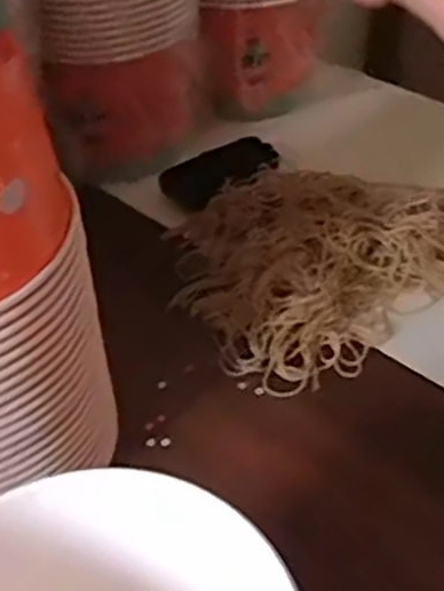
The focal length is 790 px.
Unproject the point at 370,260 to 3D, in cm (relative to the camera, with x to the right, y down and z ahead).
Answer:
(11.7, -2.8, 62.7)

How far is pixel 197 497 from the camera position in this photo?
0.339m

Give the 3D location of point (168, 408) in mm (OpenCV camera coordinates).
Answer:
(-36, 76, 548)

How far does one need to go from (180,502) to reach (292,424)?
0.207 metres

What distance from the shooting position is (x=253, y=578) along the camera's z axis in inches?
13.34

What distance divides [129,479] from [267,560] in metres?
0.066

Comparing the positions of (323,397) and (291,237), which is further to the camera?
(291,237)

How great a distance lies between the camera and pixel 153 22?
0.649m

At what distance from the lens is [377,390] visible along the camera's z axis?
1.830 ft

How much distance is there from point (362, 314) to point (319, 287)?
0.138ft

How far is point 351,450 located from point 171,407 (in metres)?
0.123

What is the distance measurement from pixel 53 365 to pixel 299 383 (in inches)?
7.74

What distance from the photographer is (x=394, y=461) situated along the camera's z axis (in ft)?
1.709

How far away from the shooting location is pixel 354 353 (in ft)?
1.894

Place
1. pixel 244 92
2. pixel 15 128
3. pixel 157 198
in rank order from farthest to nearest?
pixel 244 92 > pixel 157 198 > pixel 15 128

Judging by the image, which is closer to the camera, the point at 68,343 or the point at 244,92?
the point at 68,343

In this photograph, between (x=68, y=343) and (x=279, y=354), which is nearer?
(x=68, y=343)

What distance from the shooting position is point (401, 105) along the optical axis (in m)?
0.905

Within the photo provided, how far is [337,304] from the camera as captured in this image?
58.8cm

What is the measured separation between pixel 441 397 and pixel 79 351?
0.253 metres

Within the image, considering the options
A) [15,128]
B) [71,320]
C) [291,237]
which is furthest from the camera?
[291,237]

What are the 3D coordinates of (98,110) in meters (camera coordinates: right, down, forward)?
(-0.115, -0.172, 0.727)

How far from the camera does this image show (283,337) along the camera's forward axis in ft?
1.886
